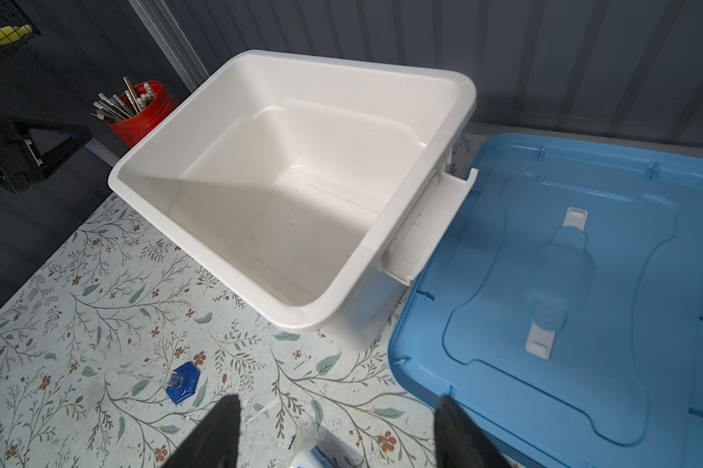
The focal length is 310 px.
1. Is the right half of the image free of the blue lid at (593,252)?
No.
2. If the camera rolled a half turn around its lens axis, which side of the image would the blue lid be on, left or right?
Left.
